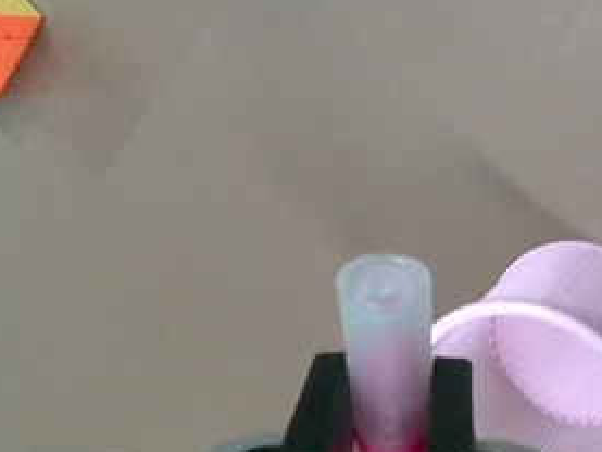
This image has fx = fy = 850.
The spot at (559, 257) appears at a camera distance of 33.9 cm.
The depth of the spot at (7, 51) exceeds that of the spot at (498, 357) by 9.9 cm.
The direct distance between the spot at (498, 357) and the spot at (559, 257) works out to 5.8 cm.
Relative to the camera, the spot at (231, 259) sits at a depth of 44.3 cm.
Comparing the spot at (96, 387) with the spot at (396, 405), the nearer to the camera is the spot at (396, 405).
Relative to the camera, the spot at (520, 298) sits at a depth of 29.0 cm.
